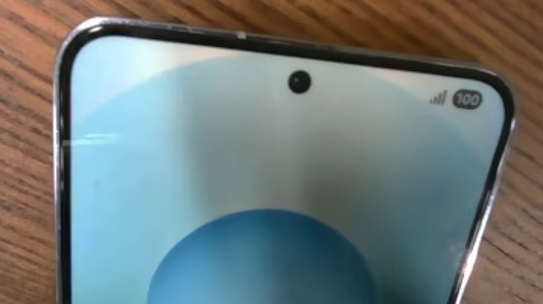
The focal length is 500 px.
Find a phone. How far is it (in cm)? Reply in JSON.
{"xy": [279, 163], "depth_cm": 7.8}
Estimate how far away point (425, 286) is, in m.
0.088
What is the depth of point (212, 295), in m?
0.085
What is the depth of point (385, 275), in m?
0.087
